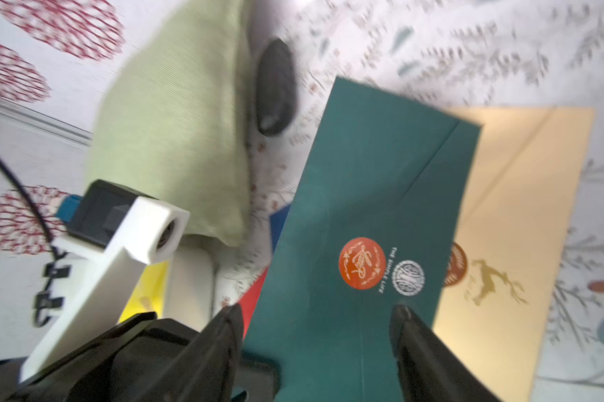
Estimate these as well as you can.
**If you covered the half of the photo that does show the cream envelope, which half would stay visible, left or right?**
left

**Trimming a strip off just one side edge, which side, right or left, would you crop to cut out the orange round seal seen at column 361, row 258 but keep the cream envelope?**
left

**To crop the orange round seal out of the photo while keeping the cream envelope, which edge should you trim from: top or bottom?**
bottom

